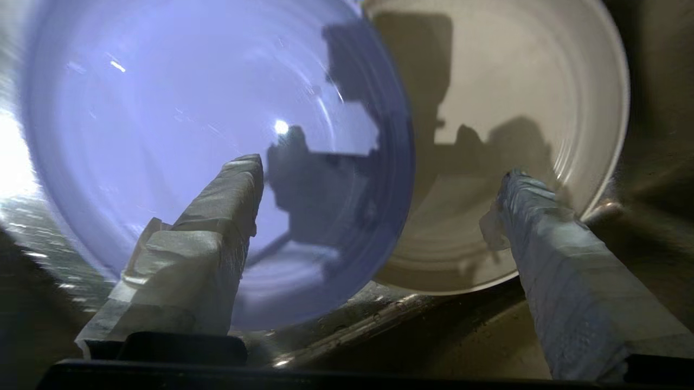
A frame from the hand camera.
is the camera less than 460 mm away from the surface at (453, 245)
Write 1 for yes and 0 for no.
1
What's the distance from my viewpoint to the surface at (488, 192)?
263 mm
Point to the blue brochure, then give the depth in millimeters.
no blue brochure in view
